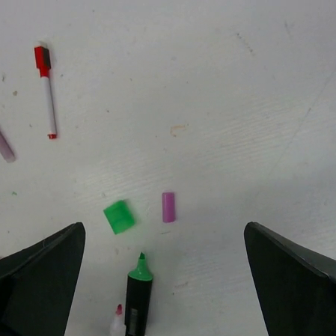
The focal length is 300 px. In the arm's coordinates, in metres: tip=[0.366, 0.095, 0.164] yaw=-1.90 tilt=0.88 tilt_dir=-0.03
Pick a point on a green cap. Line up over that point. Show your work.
Green cap: at (118, 217)
Spot straight below the gripper: (217, 195)
Error right in the picture ≈ -0.103 m
Error up in the picture ≈ -0.026 m
Picture right, in the arm's axes = (cos(yaw), sin(yaw)) = (cos(-1.90), sin(-1.90)) = (-0.323, -0.946)
Picture up, in the arm's axes = (-sin(yaw), cos(yaw)) = (0.946, -0.323)
Move = error right · picture right + error up · picture up = -0.103 · (-0.323, -0.946) + (-0.026) · (0.946, -0.323) = (0.009, 0.106) m
New position = tip + move = (0.366, 0.095) + (0.009, 0.106) = (0.375, 0.201) m
Length of the move = √(0.009² + 0.106²) = 0.106 m
Lined up before the move (within 0.02 m)? 0.106 ≥ 0.02, so no
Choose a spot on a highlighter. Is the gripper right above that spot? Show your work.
Highlighter: at (137, 307)
Spot straight below the gripper: (217, 195)
Error right in the picture ≈ -0.081 m
Error up in the picture ≈ -0.121 m
Picture right, in the arm's axes = (cos(yaw), sin(yaw)) = (cos(-1.90), sin(-1.90)) = (-0.323, -0.946)
Picture up, in the arm's axes = (-sin(yaw), cos(yaw)) = (0.946, -0.323)
Move = error right · picture right + error up · picture up = -0.081 · (-0.323, -0.946) + (-0.121) · (0.946, -0.323) = (-0.088, 0.116) m
New position = tip + move = (0.366, 0.095) + (-0.088, 0.116) = (0.278, 0.211) m
Length of the move = √((-0.088)² + 0.116²) = 0.146 m
Lined up (within 0.02 m)? 0.146 ≥ 0.02, so no
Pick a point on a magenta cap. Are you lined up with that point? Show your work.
Magenta cap: at (168, 206)
Spot straight below the gripper: (217, 195)
Error right in the picture ≈ -0.049 m
Error up in the picture ≈ -0.012 m
Picture right, in the arm's axes = (cos(yaw), sin(yaw)) = (cos(-1.90), sin(-1.90)) = (-0.323, -0.946)
Picture up, in the arm's axes = (-sin(yaw), cos(yaw)) = (0.946, -0.323)
Move = error right · picture right + error up · picture up = -0.049 · (-0.323, -0.946) + (-0.012) · (0.946, -0.323) = (0.004, 0.050) m
New position = tip + move = (0.366, 0.095) + (0.004, 0.050) = (0.370, 0.145) m
Length of the move = √(0.004² + 0.050²) = 0.050 m
Lined up (within 0.02 m)? 0.050 ≥ 0.02, so no
